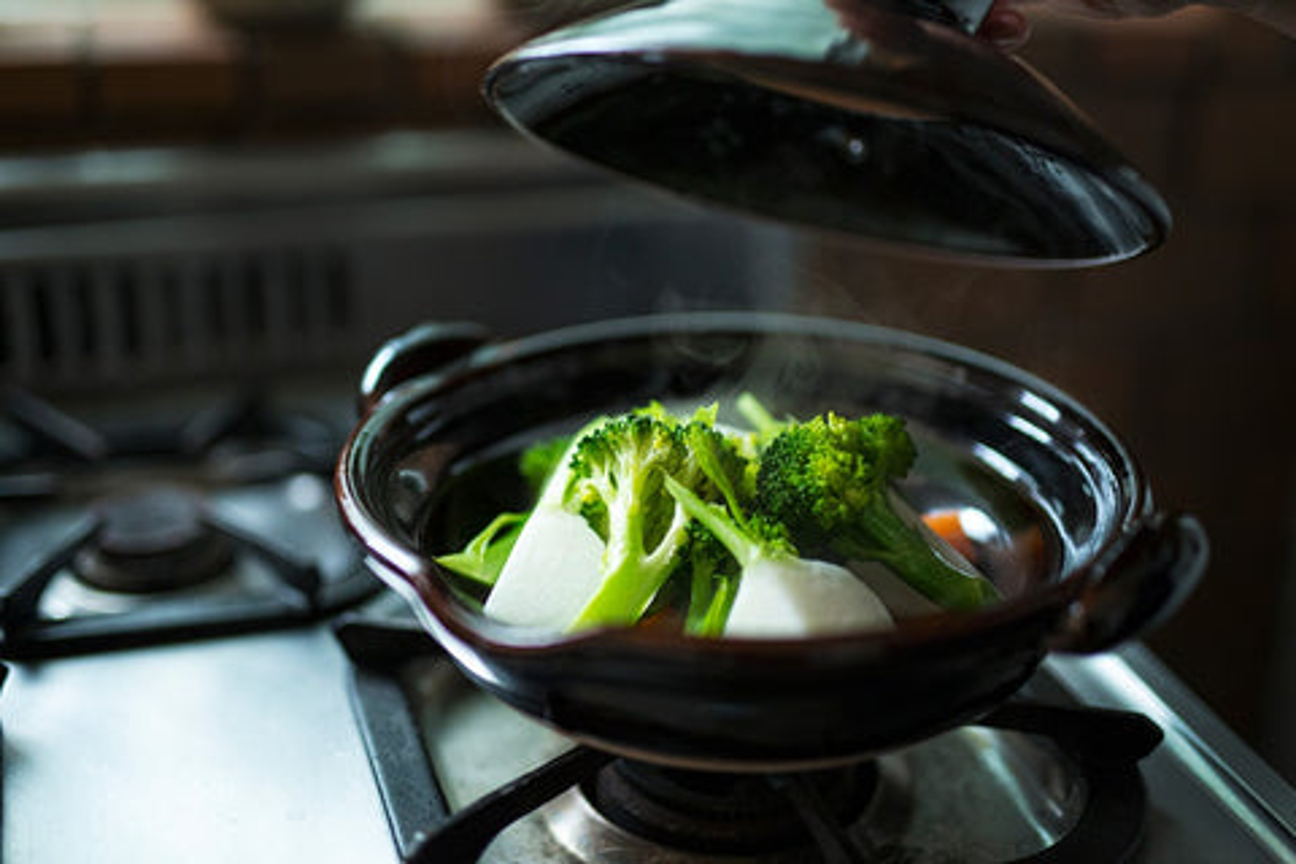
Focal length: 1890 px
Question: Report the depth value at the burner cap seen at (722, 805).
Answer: 23.6 inches

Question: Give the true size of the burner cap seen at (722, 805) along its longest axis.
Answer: 3.4 inches

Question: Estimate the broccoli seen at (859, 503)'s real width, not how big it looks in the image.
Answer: 1.8 inches

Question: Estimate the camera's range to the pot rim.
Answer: 19.7 inches

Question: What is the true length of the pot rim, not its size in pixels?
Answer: 9.0 inches

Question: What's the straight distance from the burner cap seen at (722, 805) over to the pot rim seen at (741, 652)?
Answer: 4.6 inches

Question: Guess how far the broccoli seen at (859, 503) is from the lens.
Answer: 23.8 inches

